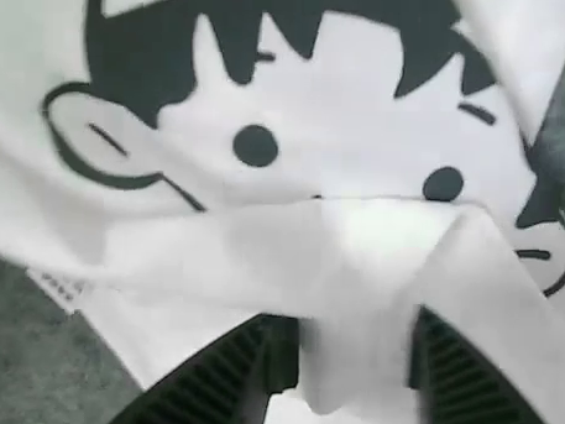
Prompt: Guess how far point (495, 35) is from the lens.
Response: ~128 millimeters

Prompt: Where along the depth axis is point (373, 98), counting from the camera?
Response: ~125 millimeters

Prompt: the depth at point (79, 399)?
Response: ~187 millimeters

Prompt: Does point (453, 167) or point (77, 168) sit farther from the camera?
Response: point (77, 168)

